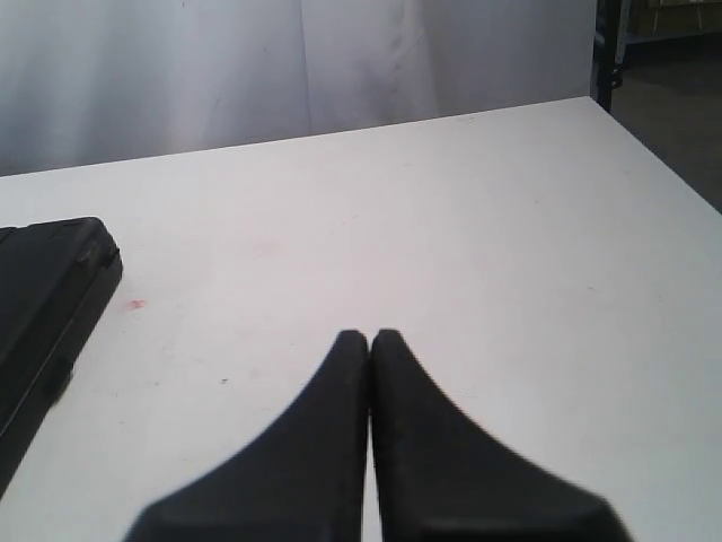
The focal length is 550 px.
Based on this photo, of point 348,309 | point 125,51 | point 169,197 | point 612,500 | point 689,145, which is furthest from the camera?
point 689,145

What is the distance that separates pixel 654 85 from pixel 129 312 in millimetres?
2696

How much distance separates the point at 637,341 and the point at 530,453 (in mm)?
113

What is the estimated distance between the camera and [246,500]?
0.056m

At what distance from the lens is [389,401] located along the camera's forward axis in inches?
3.40

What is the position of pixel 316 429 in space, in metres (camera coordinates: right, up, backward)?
(-0.006, -0.025, -0.076)

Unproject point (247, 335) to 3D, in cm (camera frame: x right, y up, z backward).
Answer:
(-8.1, -6.3, -40.1)

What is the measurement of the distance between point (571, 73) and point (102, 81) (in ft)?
2.199

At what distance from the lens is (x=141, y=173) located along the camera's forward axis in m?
0.649

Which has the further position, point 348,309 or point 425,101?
point 425,101

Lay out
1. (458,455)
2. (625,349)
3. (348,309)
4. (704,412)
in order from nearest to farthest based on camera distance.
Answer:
1. (458,455)
2. (704,412)
3. (625,349)
4. (348,309)

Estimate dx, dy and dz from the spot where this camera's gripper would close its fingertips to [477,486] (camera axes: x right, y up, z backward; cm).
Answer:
(1.1, 0.8, 6.0)

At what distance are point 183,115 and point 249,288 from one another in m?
0.465

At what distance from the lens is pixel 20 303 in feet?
1.203

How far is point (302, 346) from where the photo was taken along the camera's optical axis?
1.267 ft

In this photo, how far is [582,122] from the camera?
62.5 centimetres

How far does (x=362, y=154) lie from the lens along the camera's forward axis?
62.6 cm

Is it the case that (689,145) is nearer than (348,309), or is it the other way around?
(348,309)

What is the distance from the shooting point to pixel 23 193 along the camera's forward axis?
638 millimetres

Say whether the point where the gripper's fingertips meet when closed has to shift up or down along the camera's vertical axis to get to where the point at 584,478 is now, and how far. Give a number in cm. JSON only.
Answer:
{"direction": "down", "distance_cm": 8.3}

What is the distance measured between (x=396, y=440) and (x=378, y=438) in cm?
2.5

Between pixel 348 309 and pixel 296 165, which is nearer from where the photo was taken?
pixel 348 309

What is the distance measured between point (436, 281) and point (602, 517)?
14.80 inches

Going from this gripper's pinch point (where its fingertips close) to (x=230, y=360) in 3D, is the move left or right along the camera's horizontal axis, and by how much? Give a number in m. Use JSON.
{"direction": "left", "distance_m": 0.090}

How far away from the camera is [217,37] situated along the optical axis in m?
0.767

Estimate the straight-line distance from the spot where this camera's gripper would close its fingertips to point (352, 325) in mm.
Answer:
278

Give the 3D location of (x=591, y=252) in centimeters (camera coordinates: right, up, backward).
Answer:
(18.0, -0.3, -43.4)
